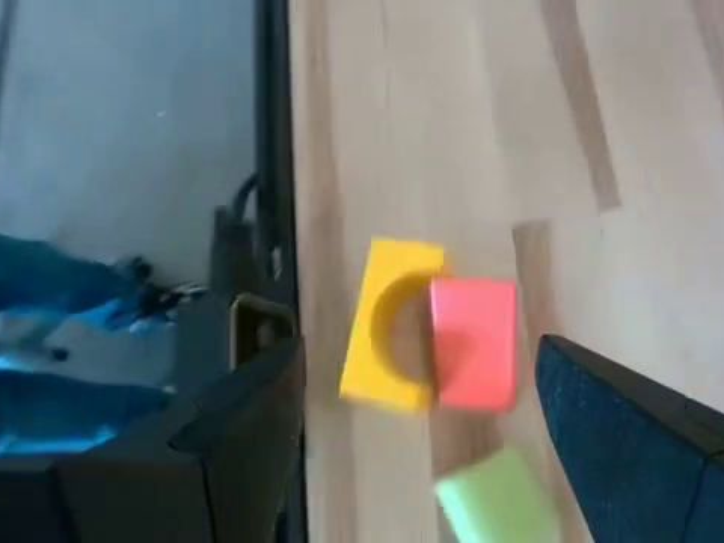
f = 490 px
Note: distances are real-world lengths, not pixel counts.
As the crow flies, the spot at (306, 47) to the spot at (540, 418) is twenty-two centimetres.
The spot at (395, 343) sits twenty-one centimetres from the camera.
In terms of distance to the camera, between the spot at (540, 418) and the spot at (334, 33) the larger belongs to the spot at (334, 33).
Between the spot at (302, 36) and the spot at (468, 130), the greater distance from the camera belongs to the spot at (302, 36).
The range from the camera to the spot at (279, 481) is nine centimetres.
